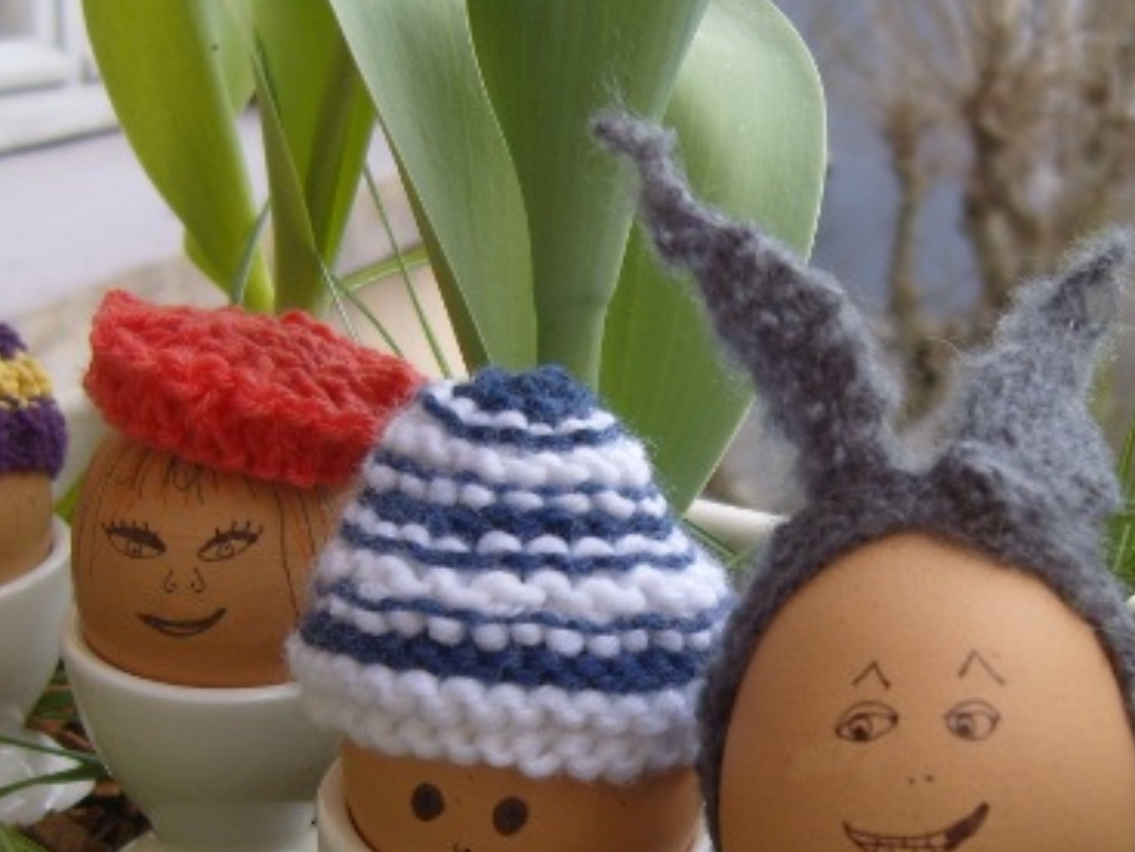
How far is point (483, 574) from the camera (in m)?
0.233
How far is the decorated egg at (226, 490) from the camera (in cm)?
32.7
